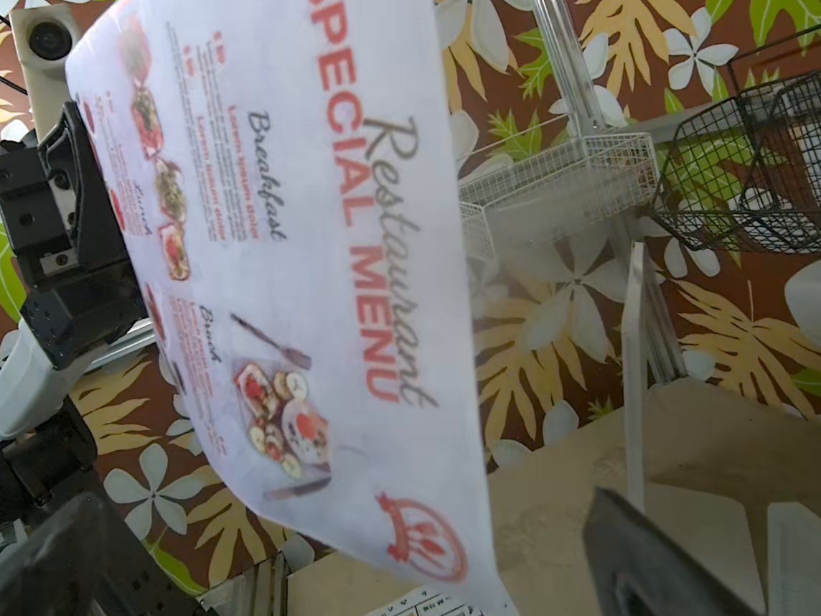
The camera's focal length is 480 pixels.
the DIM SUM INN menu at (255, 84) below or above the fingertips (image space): above
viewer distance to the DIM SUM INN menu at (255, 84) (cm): 9.9
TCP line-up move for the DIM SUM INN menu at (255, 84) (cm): left by 1.8 and up by 7.1
